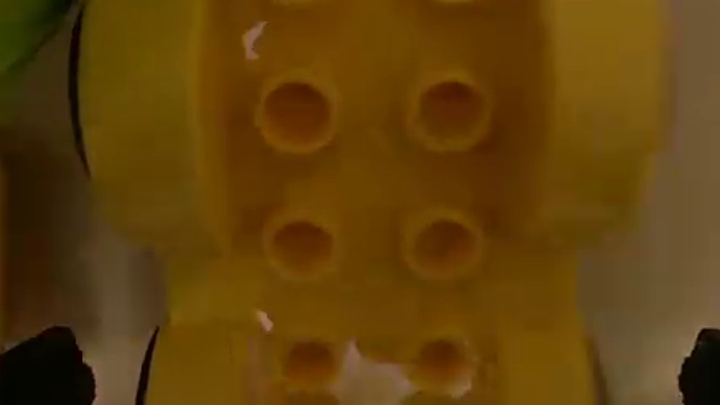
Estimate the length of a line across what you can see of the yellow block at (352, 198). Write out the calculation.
True span ≈ 5.9 cm
Edge pixels: (101, 198), (635, 198)
Span in the image = 635 − 101 = 534 px
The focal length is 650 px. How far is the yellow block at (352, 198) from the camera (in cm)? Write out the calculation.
Depth = focal length × true span ÷ span in the image = 650 × 5.9 ÷ 534 = 7.2 cm
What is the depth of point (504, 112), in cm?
7.3
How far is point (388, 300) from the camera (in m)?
0.08
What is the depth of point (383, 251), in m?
0.08
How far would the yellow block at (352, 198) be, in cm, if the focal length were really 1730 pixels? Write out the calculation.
Depth = focal length × true span ÷ span in the image = 1730 × 5.9 ÷ 534 = 19.1 cm
